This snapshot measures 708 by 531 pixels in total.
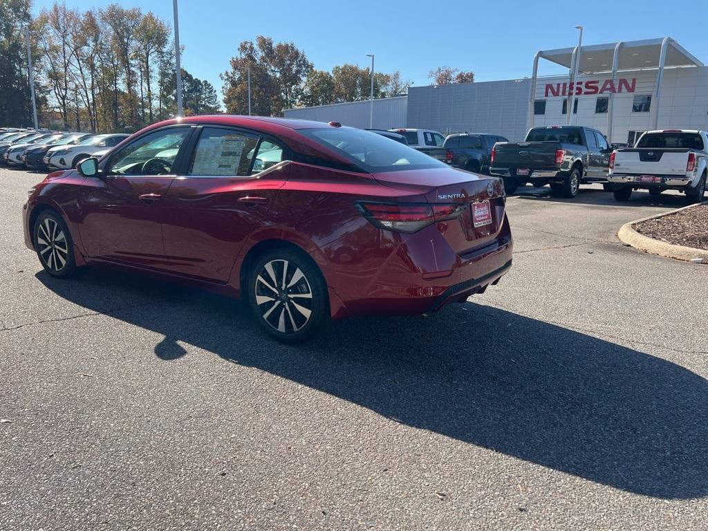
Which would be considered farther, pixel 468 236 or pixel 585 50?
pixel 585 50

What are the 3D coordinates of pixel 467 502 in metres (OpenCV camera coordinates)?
(0.50, 1.05, 2.47)

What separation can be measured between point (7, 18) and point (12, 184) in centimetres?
6267

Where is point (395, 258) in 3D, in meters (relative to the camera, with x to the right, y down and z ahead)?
(0.26, -0.05, 3.56)

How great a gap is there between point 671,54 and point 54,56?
6243 cm

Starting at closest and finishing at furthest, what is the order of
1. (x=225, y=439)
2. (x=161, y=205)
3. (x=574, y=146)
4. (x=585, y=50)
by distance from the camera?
(x=225, y=439)
(x=161, y=205)
(x=574, y=146)
(x=585, y=50)

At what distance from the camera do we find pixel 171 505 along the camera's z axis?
2426 mm

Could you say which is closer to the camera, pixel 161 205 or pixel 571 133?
pixel 161 205

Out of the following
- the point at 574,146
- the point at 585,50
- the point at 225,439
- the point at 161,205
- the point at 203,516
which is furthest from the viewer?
the point at 585,50

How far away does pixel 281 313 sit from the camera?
13.6 feet

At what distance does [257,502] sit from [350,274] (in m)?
1.64

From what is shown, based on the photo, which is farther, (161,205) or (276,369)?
(161,205)

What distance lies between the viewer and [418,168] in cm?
427

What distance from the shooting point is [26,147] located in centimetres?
2392

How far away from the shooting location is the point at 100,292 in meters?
5.45

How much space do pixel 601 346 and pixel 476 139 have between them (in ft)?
52.1

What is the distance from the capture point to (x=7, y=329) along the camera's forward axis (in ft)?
14.5

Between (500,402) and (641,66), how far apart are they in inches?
1396

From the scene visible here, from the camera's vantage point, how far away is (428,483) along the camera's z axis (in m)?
2.60

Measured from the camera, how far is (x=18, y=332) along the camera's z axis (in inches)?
171

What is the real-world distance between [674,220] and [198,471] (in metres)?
9.55

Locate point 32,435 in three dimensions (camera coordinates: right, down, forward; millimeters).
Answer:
(-1690, 897, 2947)

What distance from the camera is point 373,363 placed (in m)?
3.94
